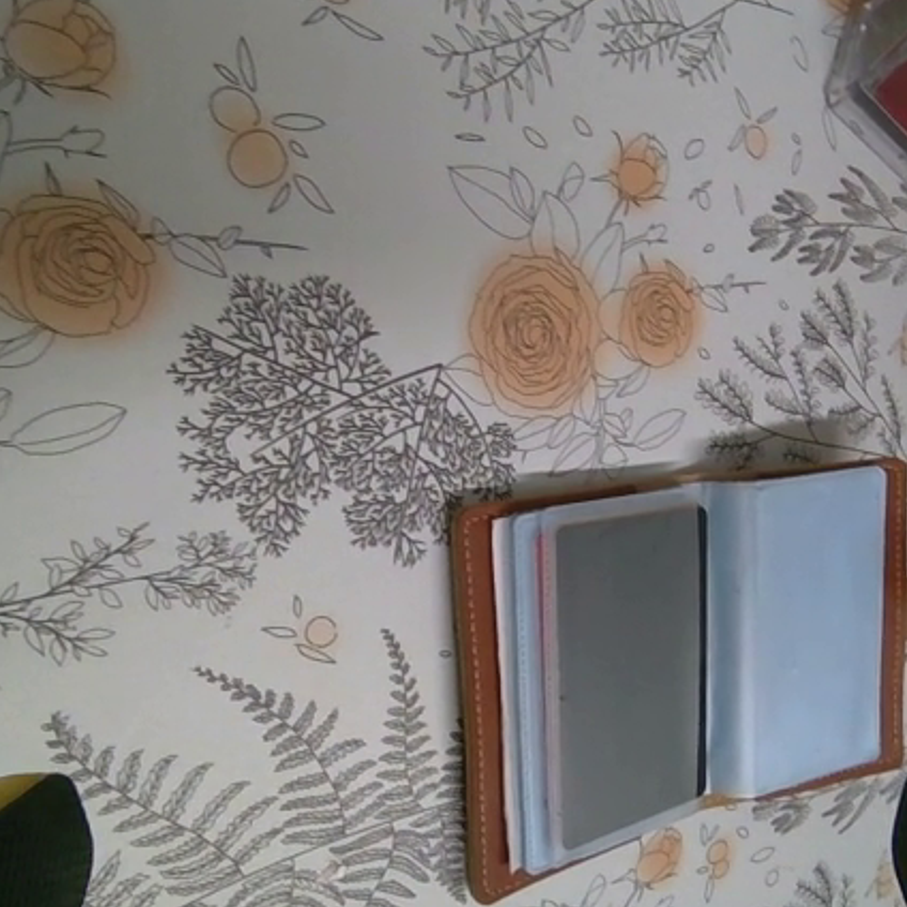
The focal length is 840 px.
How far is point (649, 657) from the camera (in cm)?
22.5
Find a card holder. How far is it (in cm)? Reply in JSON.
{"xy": [681, 674], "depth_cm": 23.2}
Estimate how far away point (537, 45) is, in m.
0.203
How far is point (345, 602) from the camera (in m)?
0.191
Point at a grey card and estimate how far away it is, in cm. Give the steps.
Location: (627, 664)
Opposite edges: (625, 518), (625, 826)
Apparent size = 826 - 518 = 308 px
True size: about 8.5 cm
Depth = focal length * true size / apparent size = 840 * 8.5 / 308 = 23.2 cm
